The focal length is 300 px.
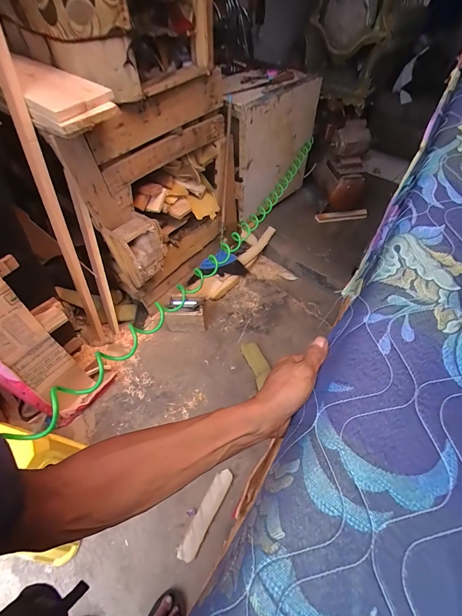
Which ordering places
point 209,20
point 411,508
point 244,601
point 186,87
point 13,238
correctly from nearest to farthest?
1. point 244,601
2. point 411,508
3. point 13,238
4. point 186,87
5. point 209,20

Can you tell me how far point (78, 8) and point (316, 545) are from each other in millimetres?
1209

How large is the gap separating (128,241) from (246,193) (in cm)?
87.4

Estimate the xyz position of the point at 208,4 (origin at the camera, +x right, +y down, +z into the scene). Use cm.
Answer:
(-9.7, -132.6, 132.7)

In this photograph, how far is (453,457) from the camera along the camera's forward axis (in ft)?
0.956

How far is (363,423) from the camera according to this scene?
307 millimetres

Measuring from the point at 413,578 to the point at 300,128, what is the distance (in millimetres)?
1927

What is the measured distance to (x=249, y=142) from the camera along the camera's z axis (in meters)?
1.559

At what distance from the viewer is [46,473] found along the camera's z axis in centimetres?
31.0

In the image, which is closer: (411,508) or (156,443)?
(411,508)

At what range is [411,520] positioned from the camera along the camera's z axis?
264mm

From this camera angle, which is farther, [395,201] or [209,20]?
[209,20]

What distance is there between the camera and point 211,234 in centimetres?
172.9

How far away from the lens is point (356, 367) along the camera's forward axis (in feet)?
1.112

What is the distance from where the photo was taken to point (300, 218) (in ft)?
6.581

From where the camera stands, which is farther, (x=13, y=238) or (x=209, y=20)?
(x=209, y=20)

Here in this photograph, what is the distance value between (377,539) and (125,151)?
1.266 metres

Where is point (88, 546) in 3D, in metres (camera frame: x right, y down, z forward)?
(-0.513, 0.858, 1.090)

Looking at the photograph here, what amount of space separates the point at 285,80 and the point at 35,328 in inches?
68.20

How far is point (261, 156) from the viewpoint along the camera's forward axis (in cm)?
165.6

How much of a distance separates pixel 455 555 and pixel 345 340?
210 millimetres

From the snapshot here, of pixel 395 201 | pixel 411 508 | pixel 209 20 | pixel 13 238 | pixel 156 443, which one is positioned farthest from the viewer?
pixel 209 20

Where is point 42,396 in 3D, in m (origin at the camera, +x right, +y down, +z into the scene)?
(-0.732, 0.343, 1.176)
